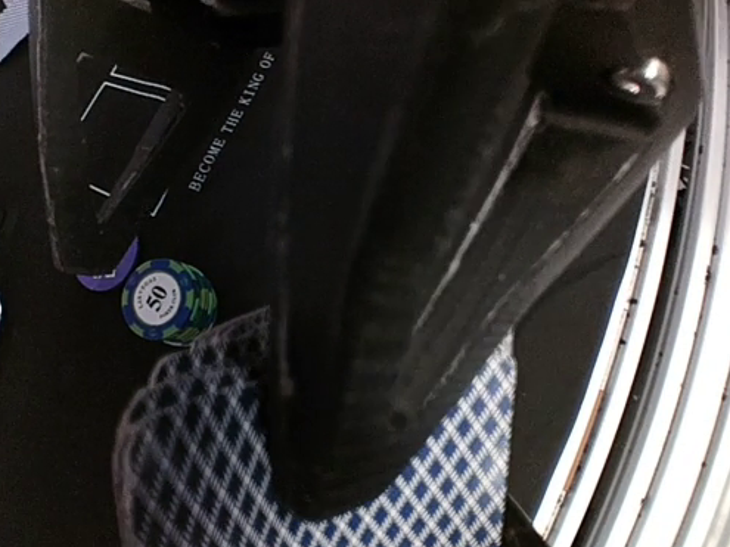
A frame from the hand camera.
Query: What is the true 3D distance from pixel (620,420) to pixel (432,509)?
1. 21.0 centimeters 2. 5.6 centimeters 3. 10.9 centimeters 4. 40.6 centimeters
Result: 1
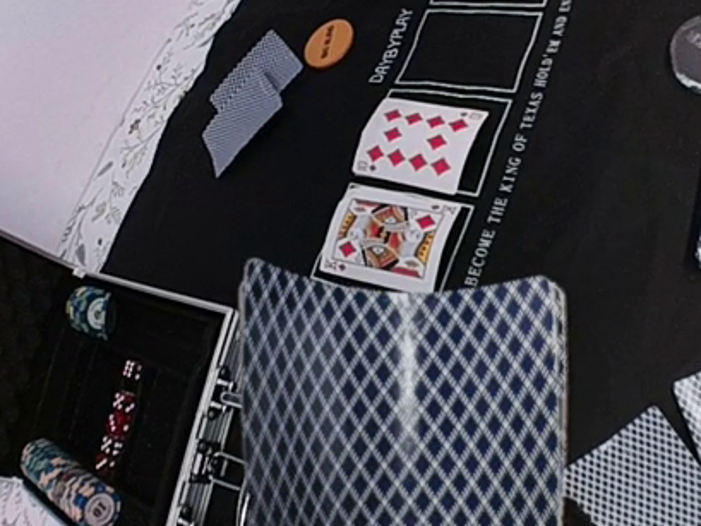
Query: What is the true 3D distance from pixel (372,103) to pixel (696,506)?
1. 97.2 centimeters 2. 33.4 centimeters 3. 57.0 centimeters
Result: 2
